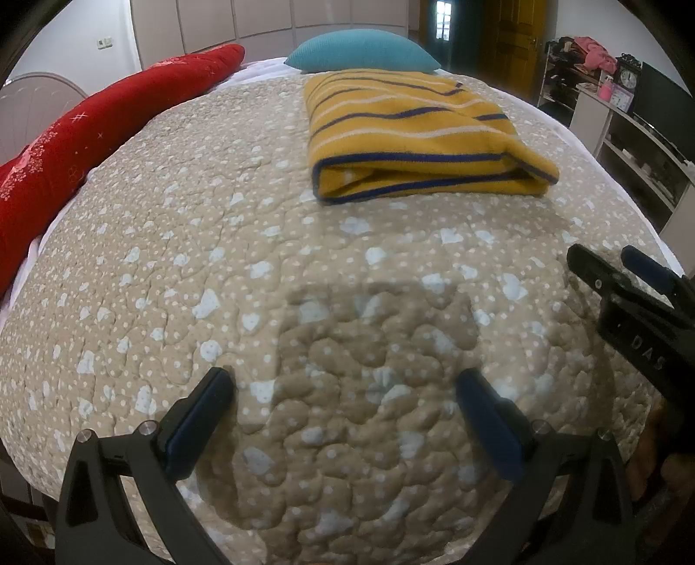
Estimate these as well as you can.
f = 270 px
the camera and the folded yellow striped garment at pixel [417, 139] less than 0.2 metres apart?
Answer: Yes.
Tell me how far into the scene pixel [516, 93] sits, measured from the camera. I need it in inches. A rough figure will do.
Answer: 65 inches.
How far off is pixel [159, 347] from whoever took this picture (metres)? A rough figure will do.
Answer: 0.12 metres.
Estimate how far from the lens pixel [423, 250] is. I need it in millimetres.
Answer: 149 millimetres.
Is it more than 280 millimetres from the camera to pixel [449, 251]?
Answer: No.
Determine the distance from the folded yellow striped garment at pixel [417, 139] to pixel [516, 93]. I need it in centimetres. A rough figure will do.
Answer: 287 centimetres.
